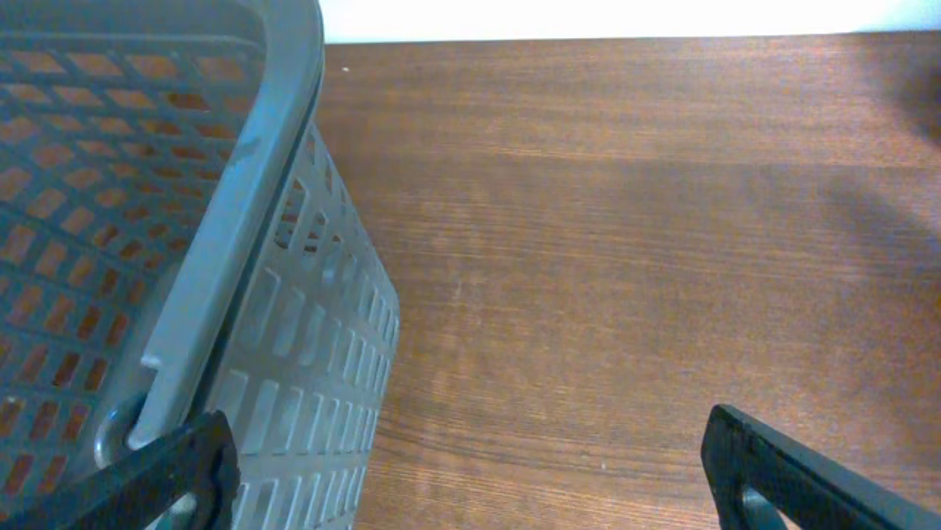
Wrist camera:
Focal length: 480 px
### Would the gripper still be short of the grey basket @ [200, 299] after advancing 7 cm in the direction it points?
Nope

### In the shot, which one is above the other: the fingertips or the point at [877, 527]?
The fingertips

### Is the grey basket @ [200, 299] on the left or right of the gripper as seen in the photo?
Left

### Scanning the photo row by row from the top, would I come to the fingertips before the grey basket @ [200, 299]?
Nope

